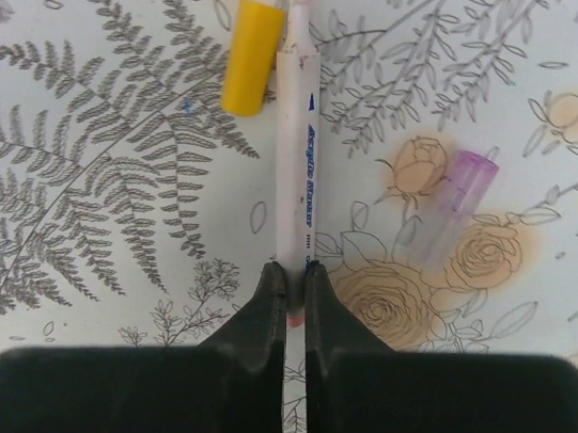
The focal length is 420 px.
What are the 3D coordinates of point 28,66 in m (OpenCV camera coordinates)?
(-0.083, -0.048, 0.135)

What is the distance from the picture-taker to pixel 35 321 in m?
0.18

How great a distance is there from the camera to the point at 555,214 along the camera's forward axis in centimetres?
13.2

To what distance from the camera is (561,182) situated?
12.7 centimetres

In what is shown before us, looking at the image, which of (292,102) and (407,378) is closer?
(407,378)

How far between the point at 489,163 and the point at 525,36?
3.6 centimetres

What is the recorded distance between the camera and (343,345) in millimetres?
79

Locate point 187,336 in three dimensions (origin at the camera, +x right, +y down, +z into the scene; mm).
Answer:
(-41, 49, 172)

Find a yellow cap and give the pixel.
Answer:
(251, 57)

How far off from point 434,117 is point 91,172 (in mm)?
115

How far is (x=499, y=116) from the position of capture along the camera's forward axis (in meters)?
0.12

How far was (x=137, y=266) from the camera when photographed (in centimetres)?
16.1

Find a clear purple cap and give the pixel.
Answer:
[454, 204]

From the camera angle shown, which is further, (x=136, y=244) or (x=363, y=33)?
(x=136, y=244)

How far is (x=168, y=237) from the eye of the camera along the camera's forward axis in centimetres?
15.4

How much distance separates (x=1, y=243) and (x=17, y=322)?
0.04 metres

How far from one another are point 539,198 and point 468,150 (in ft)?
0.10

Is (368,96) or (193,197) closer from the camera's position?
(368,96)

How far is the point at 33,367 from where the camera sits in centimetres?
3.4
